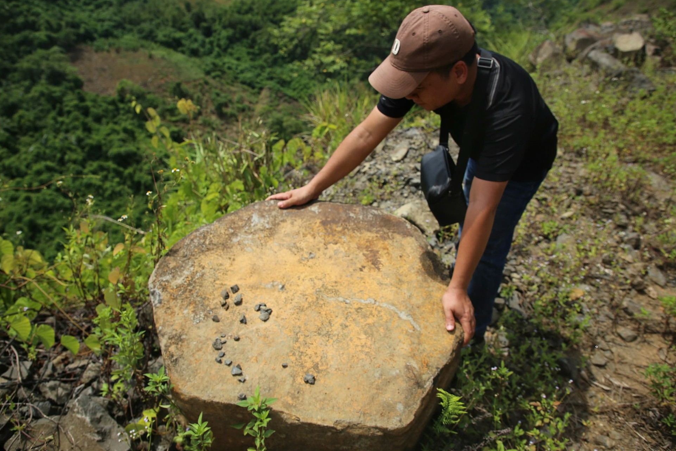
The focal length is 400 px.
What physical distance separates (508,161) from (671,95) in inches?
195

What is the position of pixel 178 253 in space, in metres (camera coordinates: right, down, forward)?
(-0.84, 0.15, 2.09)

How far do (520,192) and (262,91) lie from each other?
30.9 ft

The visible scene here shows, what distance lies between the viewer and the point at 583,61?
263 inches

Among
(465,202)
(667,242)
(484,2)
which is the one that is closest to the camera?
(465,202)

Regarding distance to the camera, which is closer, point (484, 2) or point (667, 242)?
point (667, 242)

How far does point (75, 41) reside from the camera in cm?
1073

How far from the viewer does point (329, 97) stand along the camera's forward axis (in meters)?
6.01

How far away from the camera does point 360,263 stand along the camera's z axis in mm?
2076

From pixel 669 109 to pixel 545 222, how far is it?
2.62m

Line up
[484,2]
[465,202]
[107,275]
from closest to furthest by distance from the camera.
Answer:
[465,202] → [107,275] → [484,2]

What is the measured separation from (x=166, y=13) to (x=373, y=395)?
1349cm

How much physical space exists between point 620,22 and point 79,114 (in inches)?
464

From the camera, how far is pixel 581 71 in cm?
625

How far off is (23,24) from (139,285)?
11.4 m

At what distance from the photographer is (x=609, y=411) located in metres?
2.27

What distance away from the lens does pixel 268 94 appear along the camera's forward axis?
33.2 ft

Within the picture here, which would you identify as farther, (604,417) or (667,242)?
(667,242)

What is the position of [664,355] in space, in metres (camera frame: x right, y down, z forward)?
(2.08, 0.83, 2.56)

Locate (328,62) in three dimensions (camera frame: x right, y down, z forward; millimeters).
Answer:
(-203, -3526, 8608)

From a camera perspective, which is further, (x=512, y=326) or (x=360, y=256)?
(x=512, y=326)

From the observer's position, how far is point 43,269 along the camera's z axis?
246 centimetres

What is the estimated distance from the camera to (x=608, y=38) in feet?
23.5
